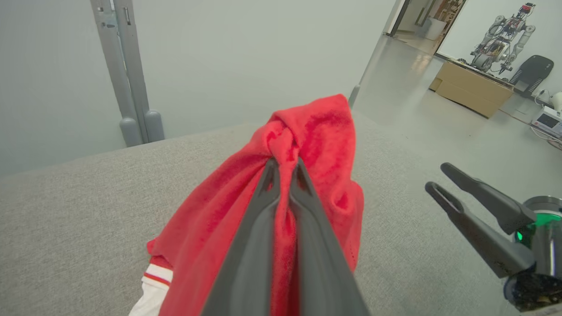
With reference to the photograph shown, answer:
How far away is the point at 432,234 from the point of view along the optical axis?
344 millimetres

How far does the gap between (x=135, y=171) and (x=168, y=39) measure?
0.384 m

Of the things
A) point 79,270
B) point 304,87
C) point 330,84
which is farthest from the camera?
point 330,84

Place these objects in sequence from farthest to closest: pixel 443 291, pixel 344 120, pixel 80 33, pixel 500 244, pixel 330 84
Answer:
pixel 330 84 → pixel 80 33 → pixel 443 291 → pixel 500 244 → pixel 344 120

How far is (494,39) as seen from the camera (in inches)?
112.39

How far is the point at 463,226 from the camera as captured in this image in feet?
0.548

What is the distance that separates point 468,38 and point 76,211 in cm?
451.8

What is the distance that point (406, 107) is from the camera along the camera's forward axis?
6.114 ft

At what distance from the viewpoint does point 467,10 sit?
118.93 inches

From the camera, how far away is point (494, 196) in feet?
0.627

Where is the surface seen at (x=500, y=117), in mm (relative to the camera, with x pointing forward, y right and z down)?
(2181, 2238, -414)

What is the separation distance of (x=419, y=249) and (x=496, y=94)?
99.76 inches

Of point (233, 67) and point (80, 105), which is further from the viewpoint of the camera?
point (233, 67)

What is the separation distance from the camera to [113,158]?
0.324 m

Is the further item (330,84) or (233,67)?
(330,84)

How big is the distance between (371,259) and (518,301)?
0.486 feet

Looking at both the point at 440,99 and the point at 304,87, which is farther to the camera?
the point at 440,99

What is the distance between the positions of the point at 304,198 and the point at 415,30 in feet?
17.399

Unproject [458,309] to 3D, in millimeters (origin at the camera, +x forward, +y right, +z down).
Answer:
(273, 223, 191)

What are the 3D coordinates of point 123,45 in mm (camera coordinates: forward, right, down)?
(476, -357, -255)

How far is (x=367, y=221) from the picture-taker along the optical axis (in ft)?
1.068

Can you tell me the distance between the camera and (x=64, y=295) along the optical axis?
185 mm

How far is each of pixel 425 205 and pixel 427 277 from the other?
0.137 metres
